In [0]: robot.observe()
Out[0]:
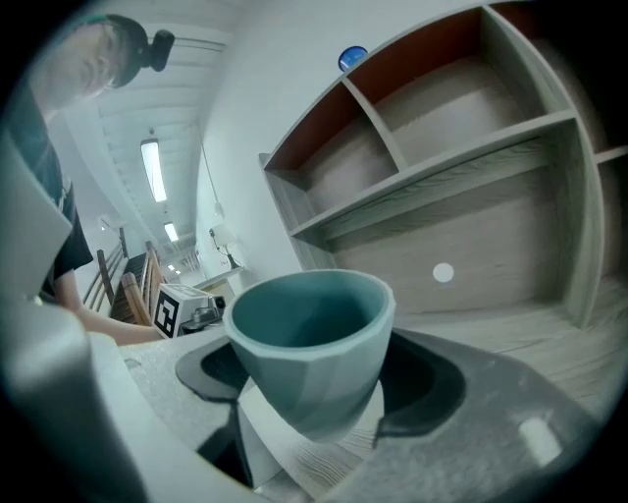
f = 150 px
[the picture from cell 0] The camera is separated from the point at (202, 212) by 186.6 cm.
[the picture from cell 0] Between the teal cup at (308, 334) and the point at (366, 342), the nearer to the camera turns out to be the point at (366, 342).
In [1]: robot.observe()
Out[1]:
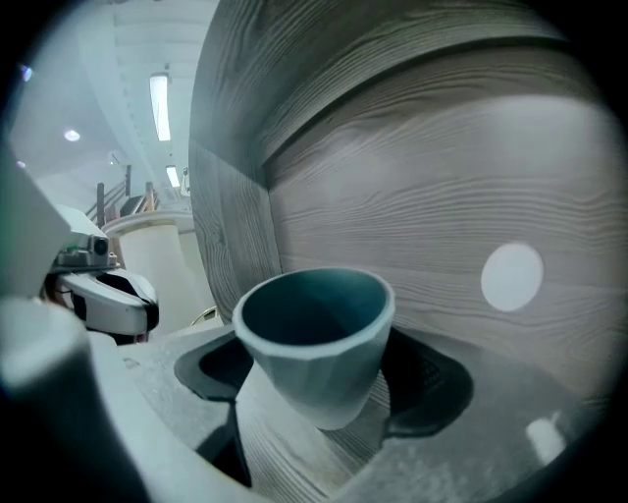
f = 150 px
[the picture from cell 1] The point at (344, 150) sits 12.7 cm from the camera.
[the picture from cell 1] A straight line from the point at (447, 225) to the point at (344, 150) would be 11.2 cm long.
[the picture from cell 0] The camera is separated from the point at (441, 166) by 16.9 cm.
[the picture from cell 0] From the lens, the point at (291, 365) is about 4.8 cm away.
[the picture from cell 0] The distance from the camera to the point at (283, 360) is 4.9 cm.
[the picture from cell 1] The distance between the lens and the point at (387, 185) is 10.8 cm.
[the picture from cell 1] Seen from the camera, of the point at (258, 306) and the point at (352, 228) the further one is the point at (352, 228).
